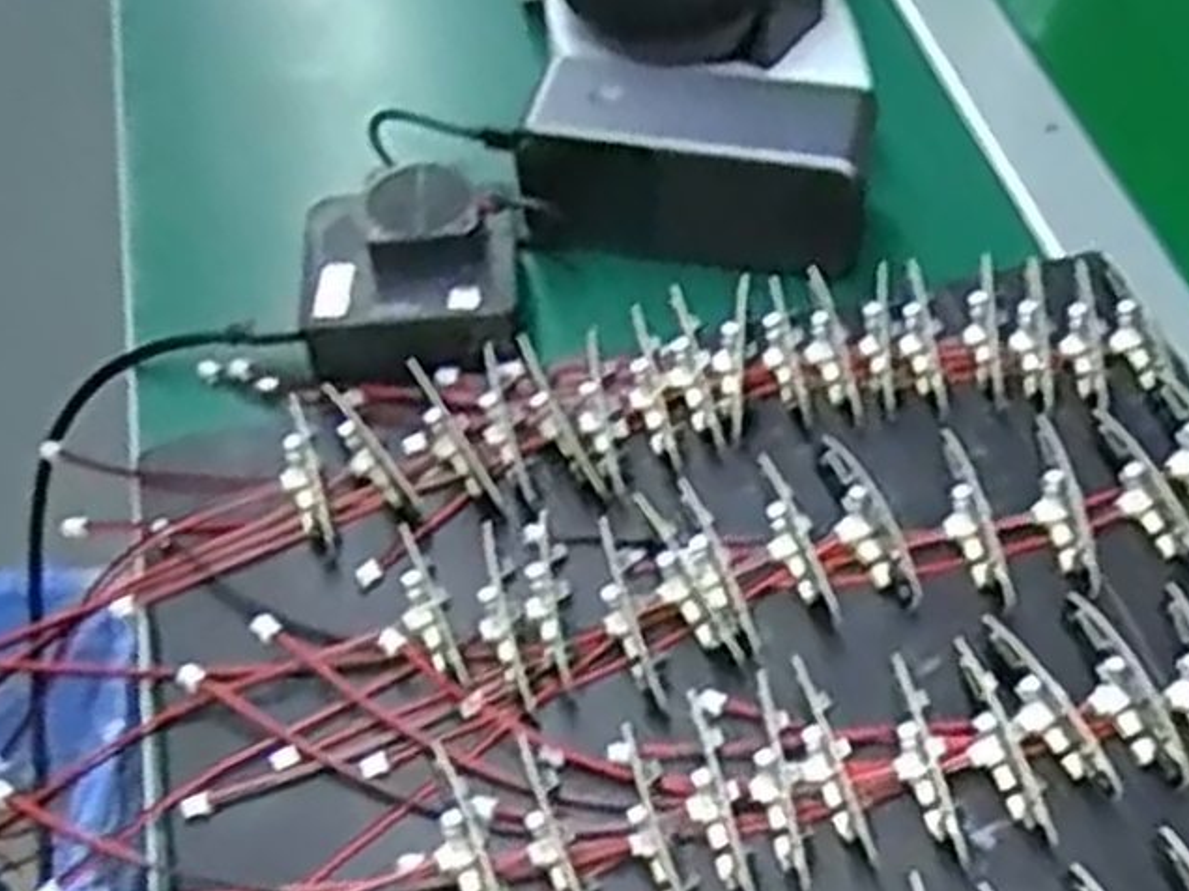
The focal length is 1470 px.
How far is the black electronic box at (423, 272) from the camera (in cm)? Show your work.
Edge pixels: (300, 279), (520, 279)
Actual span ≈ 8.0 cm
Apparent span = 520 - 300 = 220 px
Distance from the camera = focal length × actual span / apparent span = 1470 × 8.0 / 220 = 53.5 cm
